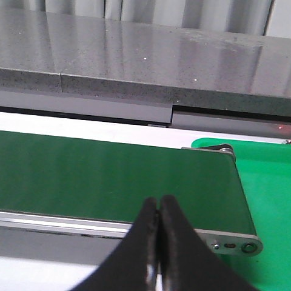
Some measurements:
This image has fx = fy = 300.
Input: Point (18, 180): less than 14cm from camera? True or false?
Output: false
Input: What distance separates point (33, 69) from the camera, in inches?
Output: 23.4in
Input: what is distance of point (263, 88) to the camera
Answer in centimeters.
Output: 61.0cm
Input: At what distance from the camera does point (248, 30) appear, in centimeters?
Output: 111.3cm
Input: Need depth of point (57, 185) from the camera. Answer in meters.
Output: 0.352m
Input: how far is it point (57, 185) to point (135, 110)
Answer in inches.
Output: 12.0in
